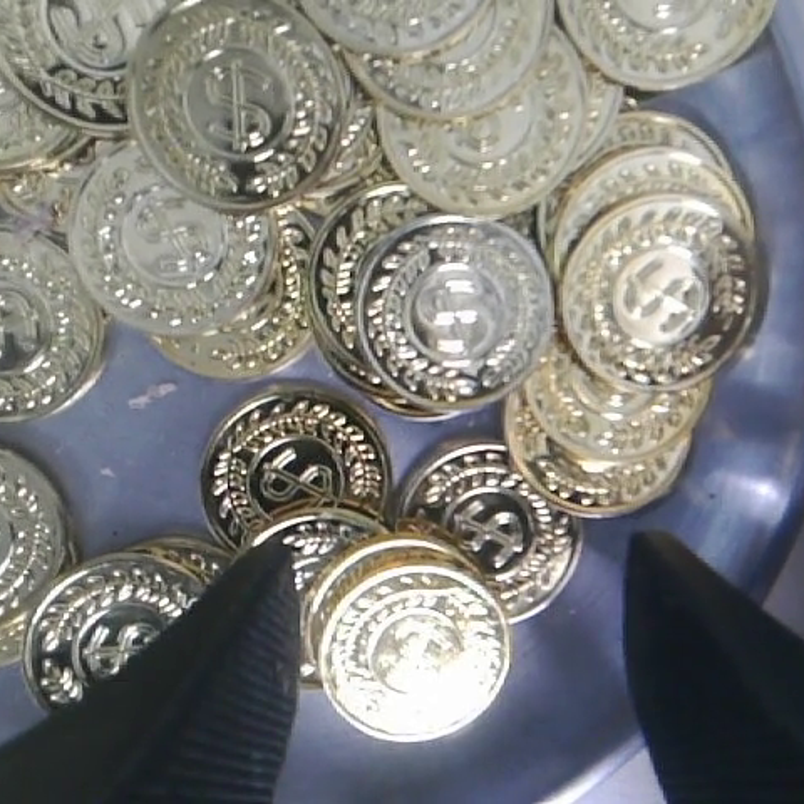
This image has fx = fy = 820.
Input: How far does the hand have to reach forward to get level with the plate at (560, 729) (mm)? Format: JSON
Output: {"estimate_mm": 17}
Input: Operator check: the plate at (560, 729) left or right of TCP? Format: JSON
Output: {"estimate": "right"}
